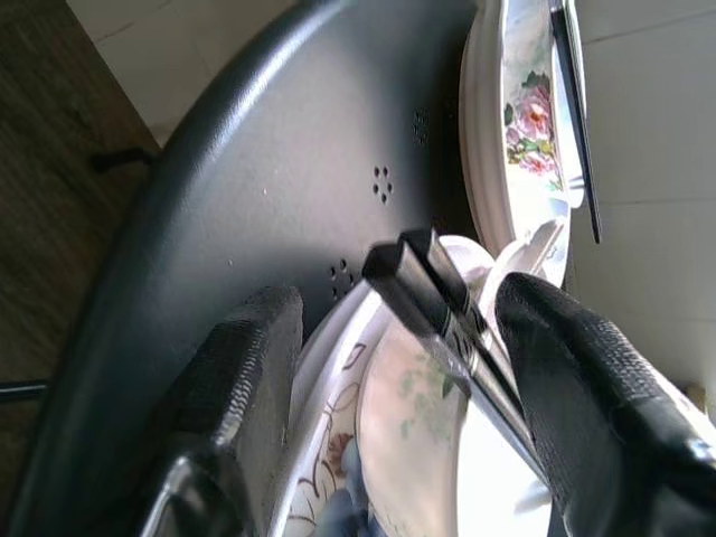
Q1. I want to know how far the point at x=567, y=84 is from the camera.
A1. 253 millimetres

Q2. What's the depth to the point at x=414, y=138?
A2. 215 millimetres

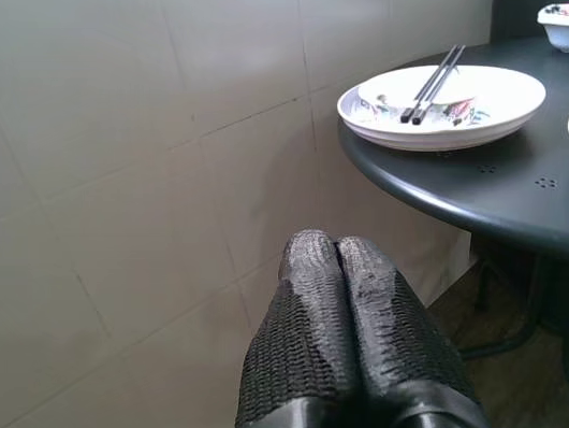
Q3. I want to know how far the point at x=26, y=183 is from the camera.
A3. 450 millimetres

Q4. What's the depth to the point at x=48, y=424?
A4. 567 millimetres

